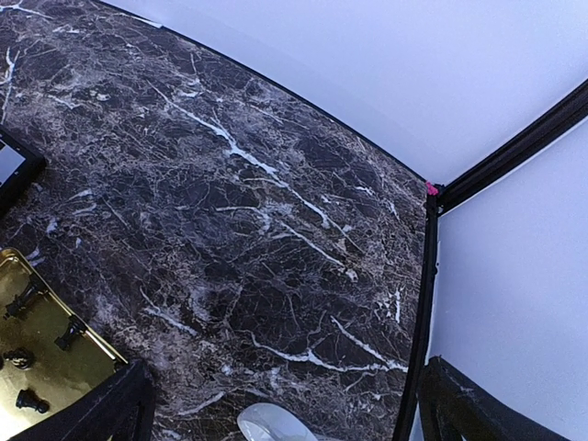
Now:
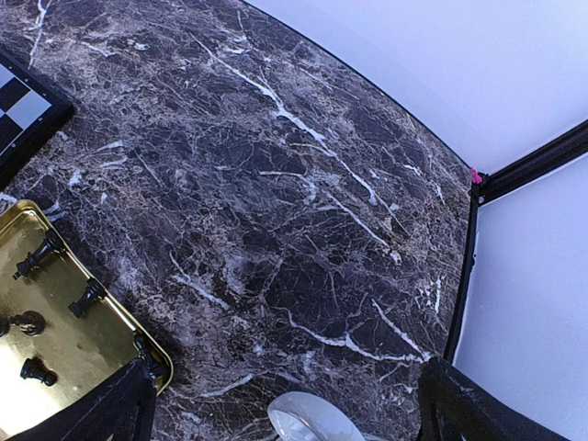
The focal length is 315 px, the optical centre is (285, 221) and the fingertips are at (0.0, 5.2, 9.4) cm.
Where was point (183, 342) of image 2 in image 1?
[158, 367]
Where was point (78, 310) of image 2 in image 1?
[63, 344]
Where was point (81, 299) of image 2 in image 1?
[65, 333]
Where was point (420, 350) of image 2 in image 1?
[384, 359]
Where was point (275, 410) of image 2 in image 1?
[243, 420]
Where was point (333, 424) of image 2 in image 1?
[288, 428]
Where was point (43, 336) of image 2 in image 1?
[34, 369]
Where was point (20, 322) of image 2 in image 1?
[13, 356]
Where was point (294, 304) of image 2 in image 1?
[256, 326]
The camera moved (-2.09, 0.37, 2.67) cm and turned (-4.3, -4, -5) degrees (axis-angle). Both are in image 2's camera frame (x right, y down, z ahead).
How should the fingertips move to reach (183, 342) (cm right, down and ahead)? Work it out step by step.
Same point in image 1: (158, 367)
Lens distortion: too large to triangulate
Depth ≈ 20.6 cm
Right of the camera ≈ -7.3 cm
Down from the camera ≈ 8.6 cm
Offset = (right, down, depth) − fingertips = (-7.3, 8.6, 20.6) − (0.0, 5.2, 9.4) = (-7.3, 3.4, 11.2) cm
Would the fingertips close on that exact spot? no
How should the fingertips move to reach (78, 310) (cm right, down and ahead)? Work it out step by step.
Same point in image 1: (63, 344)
Lens distortion: too large to triangulate
Depth ≈ 17.0 cm
Right of the camera ≈ -13.6 cm
Down from the camera ≈ 5.9 cm
Offset = (right, down, depth) − fingertips = (-13.6, 5.9, 17.0) − (0.0, 5.2, 9.4) = (-13.6, 0.7, 7.6) cm
Would the fingertips close on that exact spot? no
